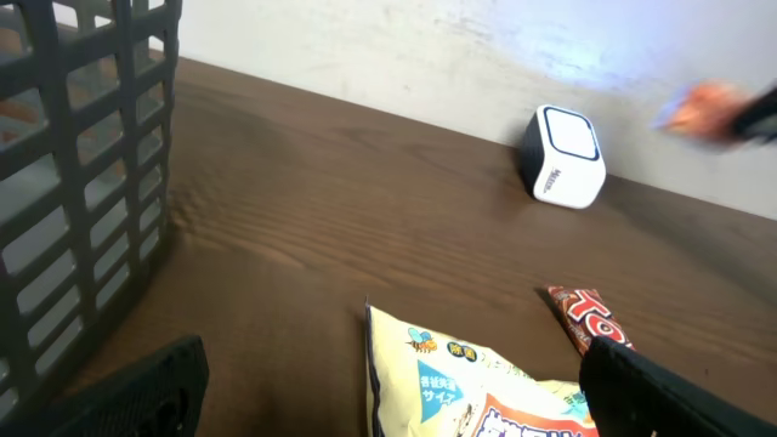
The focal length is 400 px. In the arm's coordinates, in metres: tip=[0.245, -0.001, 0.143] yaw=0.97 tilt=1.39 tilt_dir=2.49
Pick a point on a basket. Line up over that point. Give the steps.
Basket: at (88, 49)
Where the gripper would land: below the picture
Error right in the picture ≈ -0.108 m
Error up in the picture ≈ 0.078 m
Picture right, in the arm's axes = (cos(yaw), sin(yaw)) = (cos(0.97), sin(0.97)) = (0.565, 0.825)
Picture up, in the arm's axes = (-sin(yaw), cos(yaw)) = (-0.825, 0.565)
Move = error right × picture right + error up × picture up = -0.108 × (0.565, 0.825) + 0.078 × (-0.825, 0.565) = (-0.125, -0.045) m
Target = tip + move = (0.245, -0.001) + (-0.125, -0.045) = (0.120, -0.046) m
Distance to move = √((-0.125)² + (-0.045)²) = 0.133 m
Lined up to begin with (within 0.02 m)? 0.133 ≥ 0.02, so no
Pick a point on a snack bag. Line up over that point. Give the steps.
Snack bag: at (446, 389)
Where the gripper would land: below the picture
Error right in the picture ≈ 0.056 m
Error up in the picture ≈ 0.051 m
Picture right, in the arm's axes = (cos(yaw), sin(yaw)) = (cos(0.97), sin(0.97)) = (0.565, 0.825)
Picture up, in the arm's axes = (-sin(yaw), cos(yaw)) = (-0.825, 0.565)
Move = error right × picture right + error up × picture up = 0.056 × (0.565, 0.825) + 0.051 × (-0.825, 0.565) = (-0.010, 0.075) m
Target = tip + move = (0.245, -0.001) + (-0.010, 0.075) = (0.235, 0.074) m
Distance to move = √((-0.010)² + 0.075²) = 0.076 m
Lined up to begin with (within 0.02 m)? 0.076 ≥ 0.02, so no
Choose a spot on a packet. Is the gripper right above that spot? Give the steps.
Packet: at (589, 322)
Where the gripper would land: below the picture
Error right in the picture ≈ 0.205 m
Error up in the picture ≈ 0.150 m
Picture right, in the arm's axes = (cos(yaw), sin(yaw)) = (cos(0.97), sin(0.97)) = (0.565, 0.825)
Picture up, in the arm's axes = (-sin(yaw), cos(yaw)) = (-0.825, 0.565)
Move = error right × picture right + error up × picture up = 0.205 × (0.565, 0.825) + 0.150 × (-0.825, 0.565) = (-0.008, 0.254) m
Target = tip + move = (0.245, -0.001) + (-0.008, 0.254) = (0.237, 0.253) m
Distance to move = √((-0.008)² + 0.254²) = 0.254 m
Lined up (within 0.02 m)? 0.254 ≥ 0.02, so no
